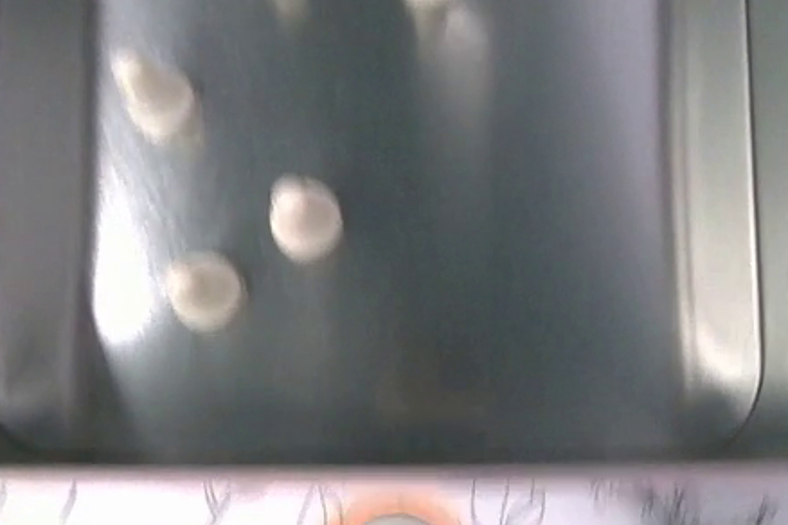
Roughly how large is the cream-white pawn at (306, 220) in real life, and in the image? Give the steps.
Actual size ≈ 2.0 cm
Edge pixels: (306, 178), (306, 263)
Apparent size = 263 − 178 = 85 px
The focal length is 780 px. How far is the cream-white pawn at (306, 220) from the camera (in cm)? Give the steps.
Distance = focal length × actual size ÷ apparent size = 780 × 2.0 ÷ 85 = 18.4 cm
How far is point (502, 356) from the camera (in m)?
0.178
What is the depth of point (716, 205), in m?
0.180
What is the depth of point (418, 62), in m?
0.182
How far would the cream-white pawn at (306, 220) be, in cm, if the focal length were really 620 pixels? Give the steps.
Distance = focal length × actual size ÷ apparent size = 620 × 2.0 ÷ 85 = 14.6 cm
